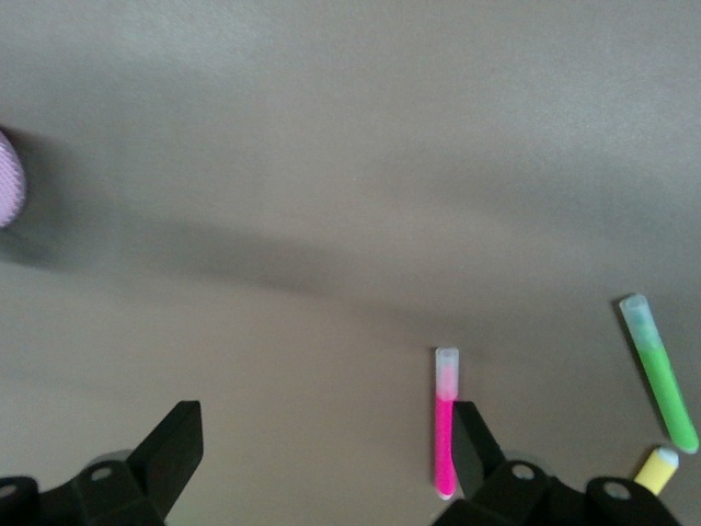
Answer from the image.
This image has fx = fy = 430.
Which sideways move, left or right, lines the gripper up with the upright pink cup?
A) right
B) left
B)

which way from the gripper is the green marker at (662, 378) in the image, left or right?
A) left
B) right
B)

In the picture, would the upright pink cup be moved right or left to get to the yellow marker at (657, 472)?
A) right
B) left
A)

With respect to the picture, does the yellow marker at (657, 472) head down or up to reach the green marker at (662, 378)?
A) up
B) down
A)

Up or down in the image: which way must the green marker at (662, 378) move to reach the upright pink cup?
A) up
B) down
A)

